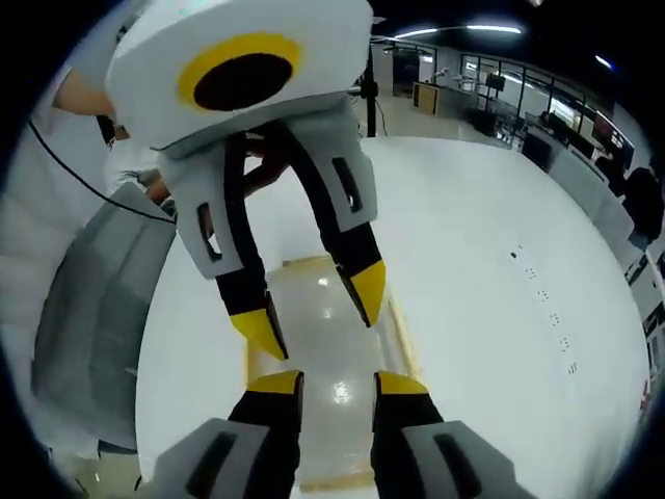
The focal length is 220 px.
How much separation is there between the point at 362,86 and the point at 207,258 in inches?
32.38

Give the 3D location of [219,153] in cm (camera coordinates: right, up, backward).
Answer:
(-4.8, 4.7, -7.4)

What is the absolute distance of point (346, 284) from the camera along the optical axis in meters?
0.12

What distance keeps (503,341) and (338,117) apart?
0.28 m

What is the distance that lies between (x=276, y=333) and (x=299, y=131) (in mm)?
103

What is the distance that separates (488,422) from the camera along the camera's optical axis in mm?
137

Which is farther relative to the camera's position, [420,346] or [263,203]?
[263,203]

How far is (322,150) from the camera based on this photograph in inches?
3.42

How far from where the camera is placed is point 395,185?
39.0 centimetres

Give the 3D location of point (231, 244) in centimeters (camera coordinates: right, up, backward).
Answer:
(-4.5, 0.9, -8.9)

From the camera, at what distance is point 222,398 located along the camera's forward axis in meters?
0.18

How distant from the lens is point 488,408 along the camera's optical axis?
0.15m

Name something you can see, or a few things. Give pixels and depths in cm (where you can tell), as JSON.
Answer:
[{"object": "yellow latches", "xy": [402, 338]}, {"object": "container", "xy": [333, 348], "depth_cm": 21.5}]

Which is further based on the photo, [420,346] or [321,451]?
[420,346]

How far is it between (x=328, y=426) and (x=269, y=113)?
0.23 m

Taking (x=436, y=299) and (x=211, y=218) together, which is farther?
(x=436, y=299)

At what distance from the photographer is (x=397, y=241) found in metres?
0.30

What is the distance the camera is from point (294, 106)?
6.5cm
